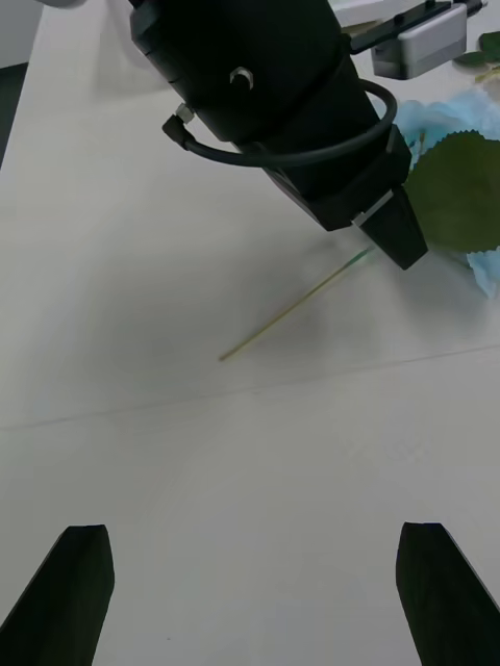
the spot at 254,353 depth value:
33.5 cm
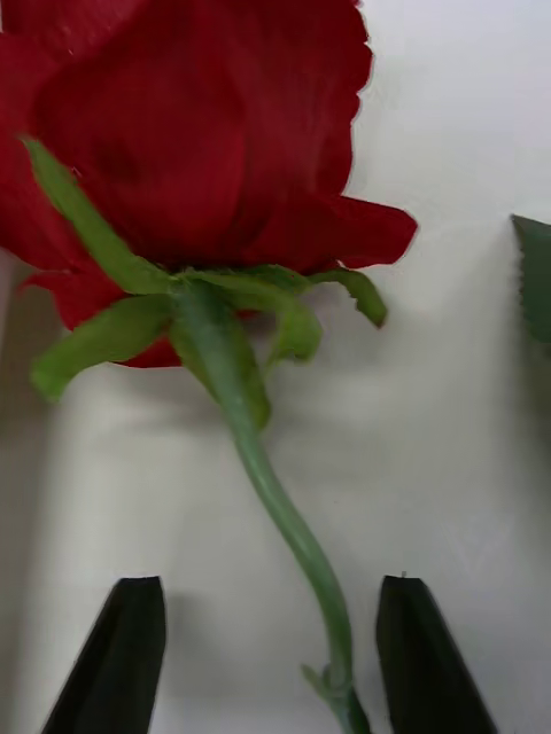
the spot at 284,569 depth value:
11.6 cm
